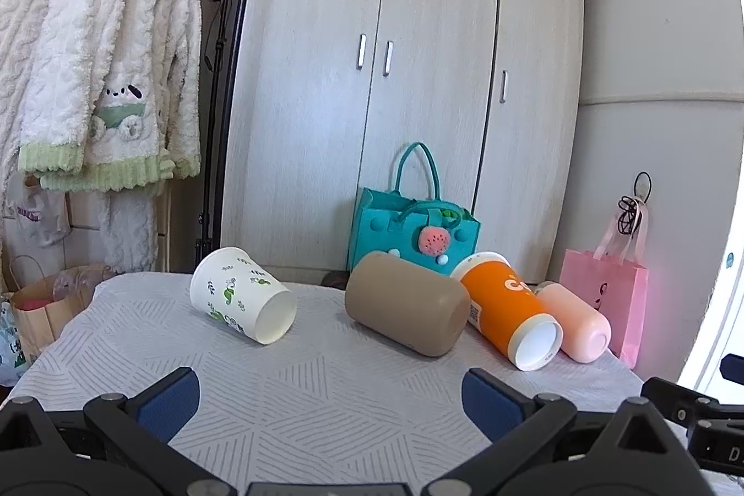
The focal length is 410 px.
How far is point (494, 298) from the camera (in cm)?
39.8
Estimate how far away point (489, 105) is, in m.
1.03
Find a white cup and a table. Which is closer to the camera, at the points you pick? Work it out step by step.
White cup: pixel (242, 301), depth ≈ 33.8 cm
Table: pixel (321, 415), depth ≈ 27.4 cm
Compare the depths: 27.4 < 33.8
Closer to the camera: table
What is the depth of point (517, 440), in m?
0.07
